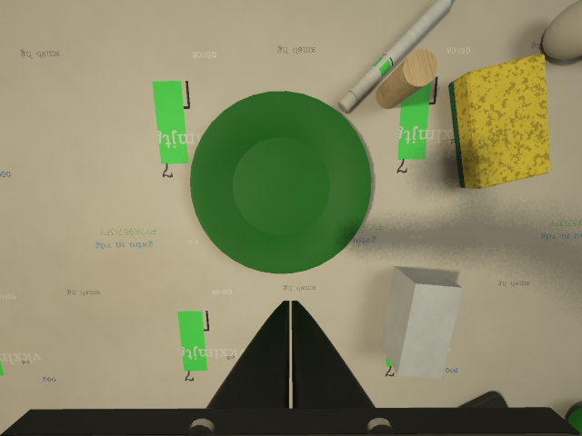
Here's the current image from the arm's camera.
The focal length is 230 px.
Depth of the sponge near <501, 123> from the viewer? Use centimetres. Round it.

Around 21 centimetres

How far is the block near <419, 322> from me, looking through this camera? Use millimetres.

Around 221 millimetres

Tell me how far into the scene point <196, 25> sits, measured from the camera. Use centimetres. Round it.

Around 22 centimetres

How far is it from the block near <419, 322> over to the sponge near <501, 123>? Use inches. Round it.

Around 8 inches

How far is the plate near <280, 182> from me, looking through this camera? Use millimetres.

Around 238 millimetres

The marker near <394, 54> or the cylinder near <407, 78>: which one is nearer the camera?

The cylinder

